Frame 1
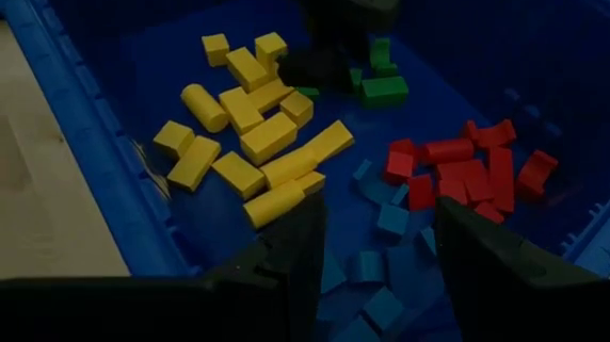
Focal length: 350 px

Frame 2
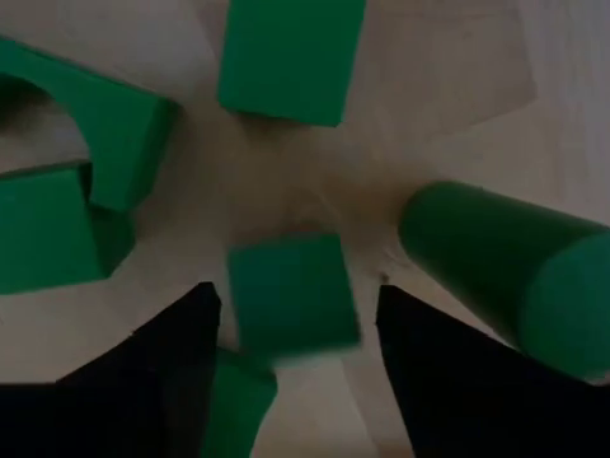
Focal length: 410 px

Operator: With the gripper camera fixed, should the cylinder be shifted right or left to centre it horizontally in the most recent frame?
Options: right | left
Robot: left
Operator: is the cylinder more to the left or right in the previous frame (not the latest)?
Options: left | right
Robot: left
